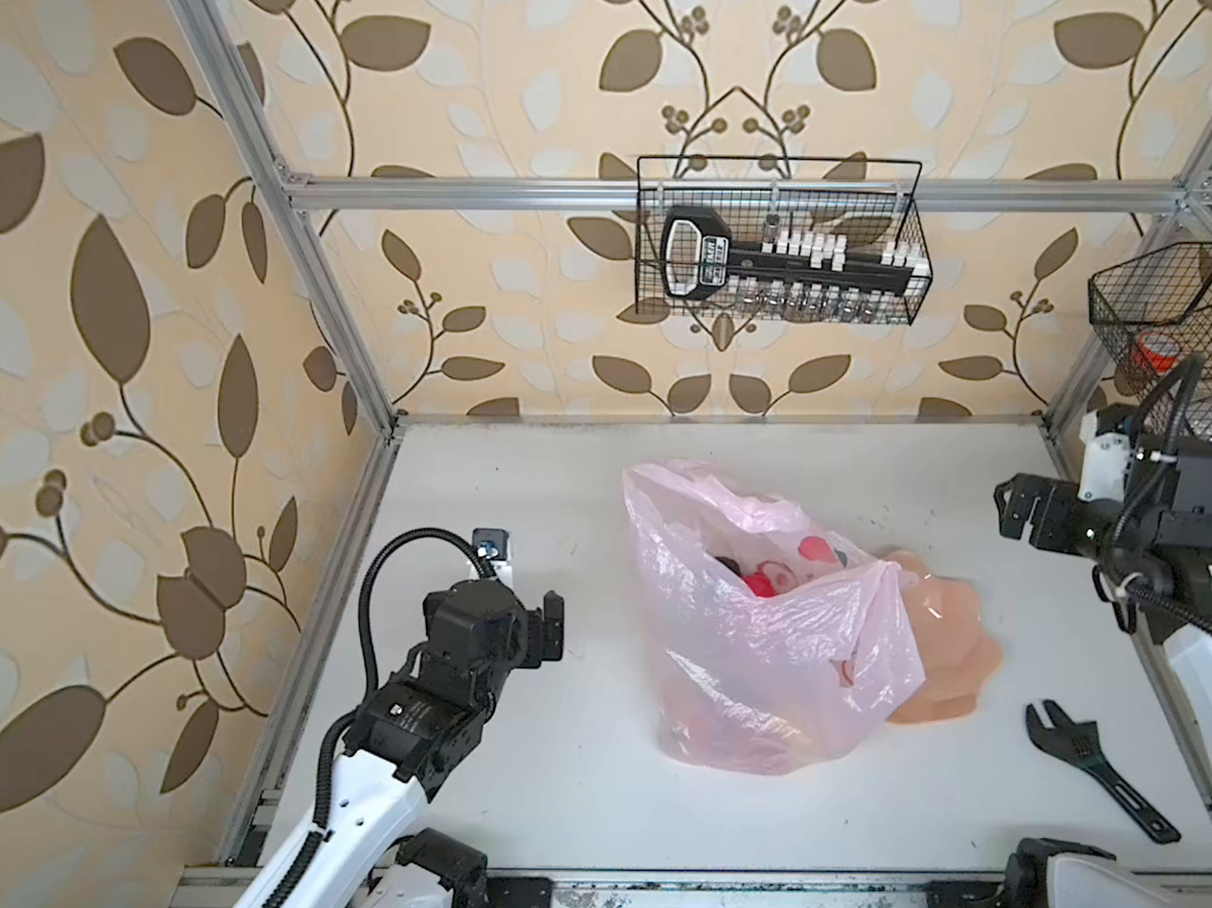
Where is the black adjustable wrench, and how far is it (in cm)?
(1060, 739), 87.2 cm
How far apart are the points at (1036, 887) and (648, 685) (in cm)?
44.3
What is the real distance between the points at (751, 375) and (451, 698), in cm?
78.6
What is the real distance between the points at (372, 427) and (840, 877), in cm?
101.4
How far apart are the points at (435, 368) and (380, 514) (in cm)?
26.1
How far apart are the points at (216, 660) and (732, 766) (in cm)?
62.5
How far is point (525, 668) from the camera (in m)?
0.717
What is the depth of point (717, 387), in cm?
121.3
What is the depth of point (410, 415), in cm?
126.9
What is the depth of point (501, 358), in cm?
116.2
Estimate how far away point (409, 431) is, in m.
1.238
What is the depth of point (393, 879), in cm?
63.2
